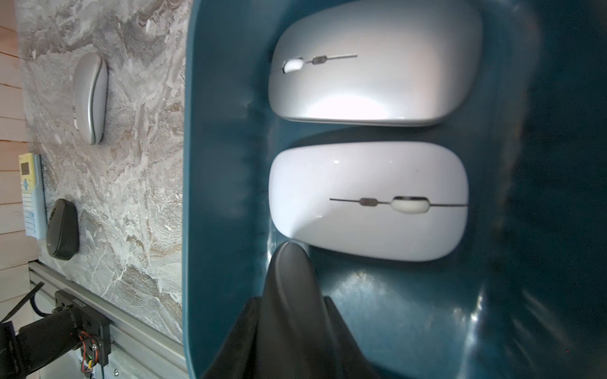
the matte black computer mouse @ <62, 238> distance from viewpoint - 34.1cm
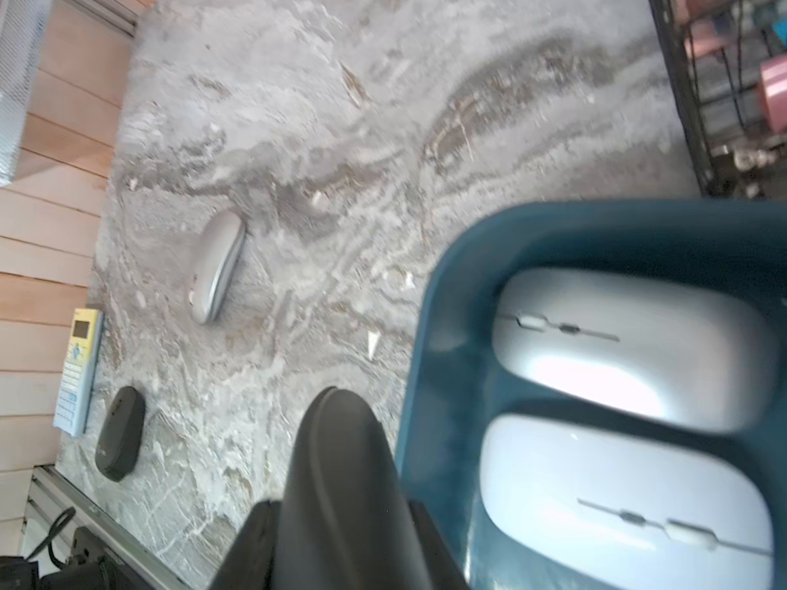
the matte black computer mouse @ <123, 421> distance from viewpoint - 48.4cm
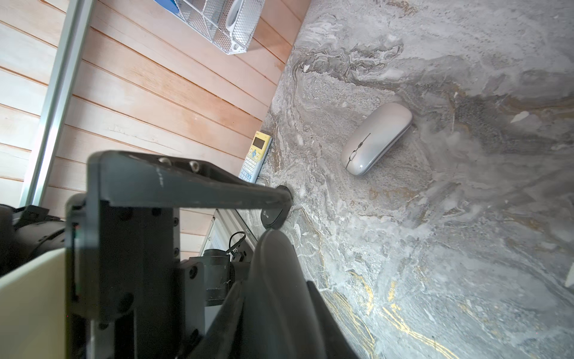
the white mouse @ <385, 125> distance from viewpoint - 27.9cm
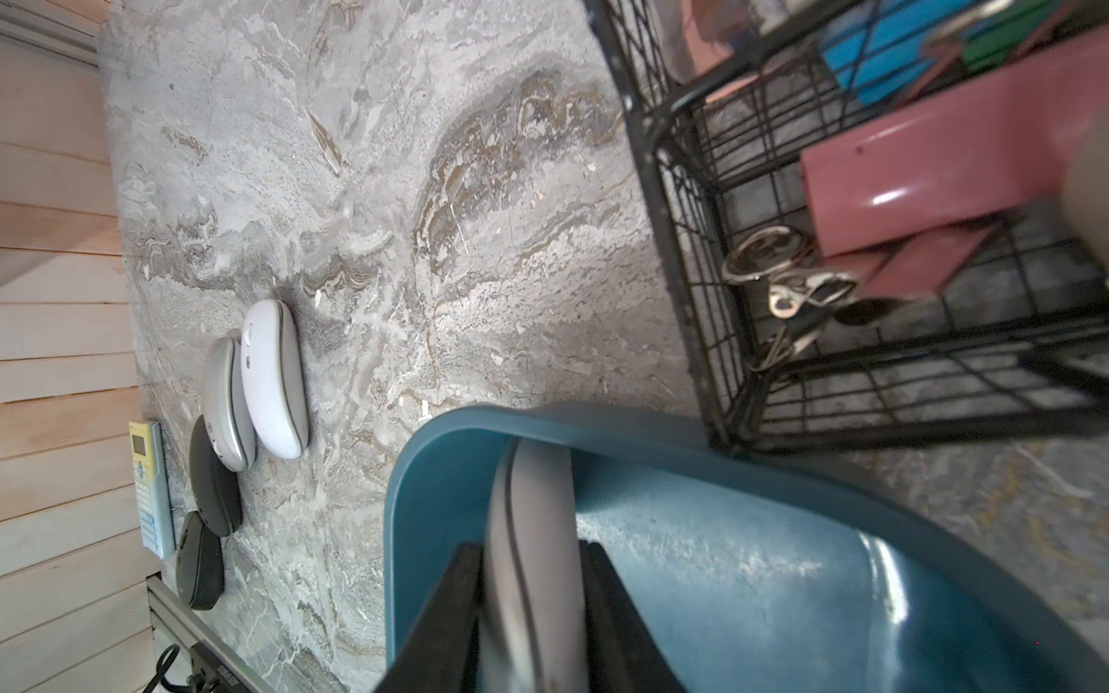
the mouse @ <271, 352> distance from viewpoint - 26.6cm
